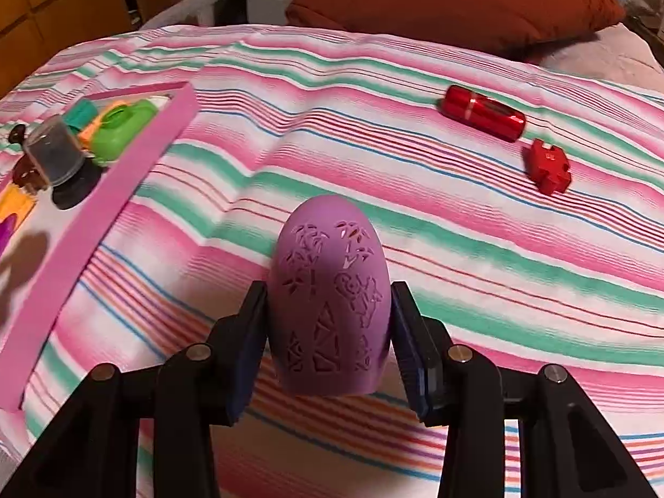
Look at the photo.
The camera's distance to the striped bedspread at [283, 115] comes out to 11 inches.
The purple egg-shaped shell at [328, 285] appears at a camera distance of 4 inches.
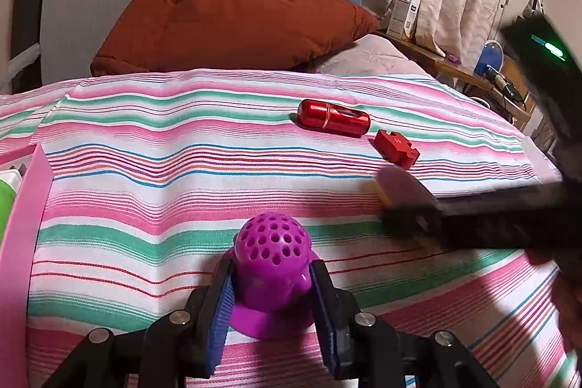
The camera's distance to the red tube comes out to 9 inches.
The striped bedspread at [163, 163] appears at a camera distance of 7 inches.
